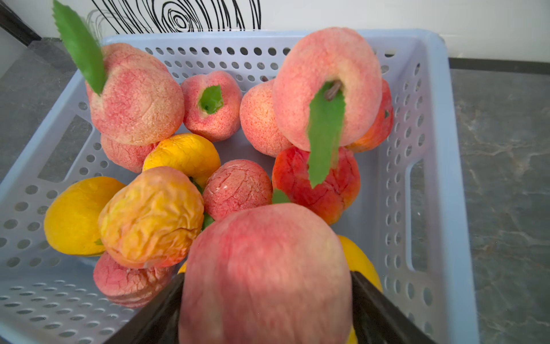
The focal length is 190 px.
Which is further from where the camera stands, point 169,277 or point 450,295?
point 169,277

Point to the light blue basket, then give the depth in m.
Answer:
(429, 179), 0.115 m

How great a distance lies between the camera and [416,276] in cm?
11.2

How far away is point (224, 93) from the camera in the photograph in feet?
0.602

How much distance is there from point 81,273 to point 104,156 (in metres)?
0.123

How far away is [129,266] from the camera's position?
12.3 cm

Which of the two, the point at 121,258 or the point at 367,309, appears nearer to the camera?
the point at 367,309

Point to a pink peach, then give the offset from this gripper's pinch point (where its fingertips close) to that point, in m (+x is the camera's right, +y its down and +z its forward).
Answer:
(265, 273), offset (-0.002, -0.018, -0.029)

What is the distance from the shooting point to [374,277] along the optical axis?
0.123m

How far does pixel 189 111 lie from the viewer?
188 mm

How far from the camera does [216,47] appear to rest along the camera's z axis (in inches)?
7.72

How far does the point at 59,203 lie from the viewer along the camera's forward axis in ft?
0.558

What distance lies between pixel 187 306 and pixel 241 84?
0.211m

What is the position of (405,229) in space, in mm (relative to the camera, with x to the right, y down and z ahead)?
(94, 38, 132)

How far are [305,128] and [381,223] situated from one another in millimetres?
121

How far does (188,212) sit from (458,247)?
155mm

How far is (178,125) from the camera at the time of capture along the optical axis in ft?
0.573

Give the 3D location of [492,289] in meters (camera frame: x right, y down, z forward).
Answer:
(0.176, 0.086, 0.151)
